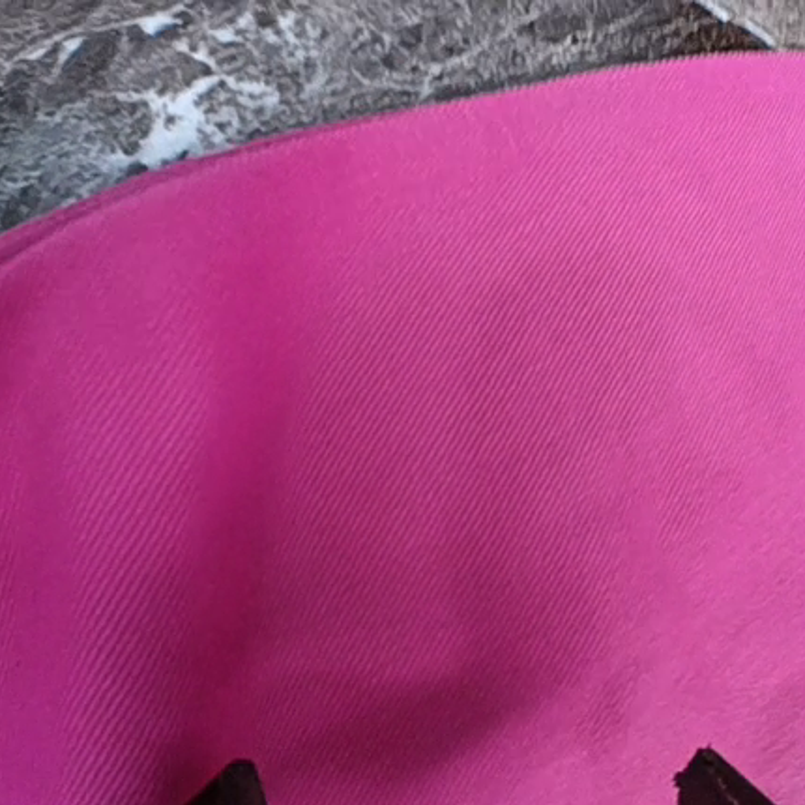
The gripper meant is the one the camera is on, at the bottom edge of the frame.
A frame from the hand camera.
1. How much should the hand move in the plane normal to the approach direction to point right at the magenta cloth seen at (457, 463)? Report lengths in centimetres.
left by 0.3; up by 3.7
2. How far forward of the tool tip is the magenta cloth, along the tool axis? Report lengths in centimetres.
4.5
